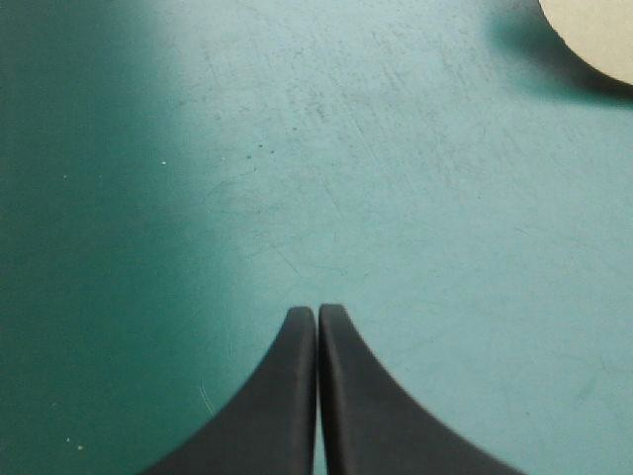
The camera's distance to the brown board box at (598, 34) is greater than its distance to the point at (229, 324) by 11.6cm.
The camera's distance to the point at (260, 157) is greater than its distance to the point at (114, 363) by 9.0cm.
The camera's distance to the point at (396, 111) is greater than its distance to the point at (360, 305) by 10.1cm.
The estimated depth of the point at (37, 240) from the camera is 29.0cm.
distance from the brown board box at (598, 34) to the point at (386, 332) is roughly 29.2cm
By my estimate, the point at (386, 332) is 25.9cm from the camera.
